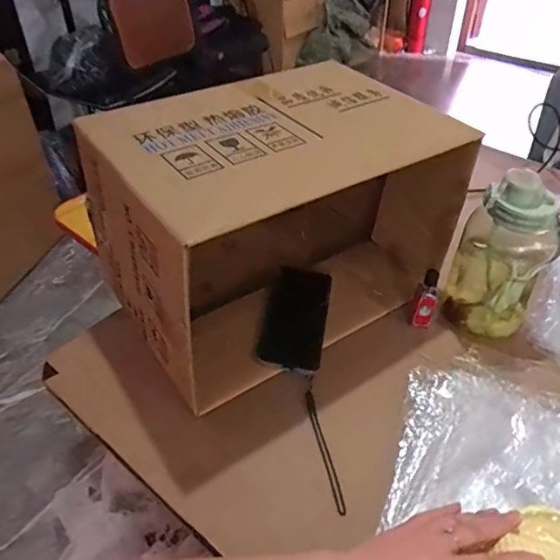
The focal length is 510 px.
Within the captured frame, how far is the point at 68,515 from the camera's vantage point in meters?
1.14

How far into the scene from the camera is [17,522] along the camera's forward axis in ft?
3.84

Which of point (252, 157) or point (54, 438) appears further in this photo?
point (54, 438)

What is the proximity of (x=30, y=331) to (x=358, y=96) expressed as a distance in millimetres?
1359

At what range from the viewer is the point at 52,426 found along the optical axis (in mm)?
1369

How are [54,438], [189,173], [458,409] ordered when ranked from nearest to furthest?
[189,173] < [458,409] < [54,438]

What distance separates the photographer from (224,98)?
685 mm

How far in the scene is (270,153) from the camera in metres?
0.53

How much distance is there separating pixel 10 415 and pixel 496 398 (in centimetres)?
129.1

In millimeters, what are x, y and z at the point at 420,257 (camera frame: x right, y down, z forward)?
(204, -32, 738)

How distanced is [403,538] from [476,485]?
11.5cm

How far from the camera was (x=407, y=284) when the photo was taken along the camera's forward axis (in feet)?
2.35

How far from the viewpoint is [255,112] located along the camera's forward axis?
598 mm

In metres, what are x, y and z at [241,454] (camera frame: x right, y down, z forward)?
(-0.042, 0.189, 0.550)

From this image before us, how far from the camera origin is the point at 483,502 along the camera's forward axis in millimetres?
508

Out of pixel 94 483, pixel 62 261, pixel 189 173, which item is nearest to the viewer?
pixel 189 173

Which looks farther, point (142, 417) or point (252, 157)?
point (142, 417)

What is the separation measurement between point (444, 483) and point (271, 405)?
0.20 metres

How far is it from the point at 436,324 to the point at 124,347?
0.41m

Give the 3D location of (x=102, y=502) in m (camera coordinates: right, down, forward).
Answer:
(-0.395, 0.495, 1.131)

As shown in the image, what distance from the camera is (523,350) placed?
0.66 meters

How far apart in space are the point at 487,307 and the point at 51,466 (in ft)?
3.60

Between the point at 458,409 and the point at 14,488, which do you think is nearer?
the point at 458,409
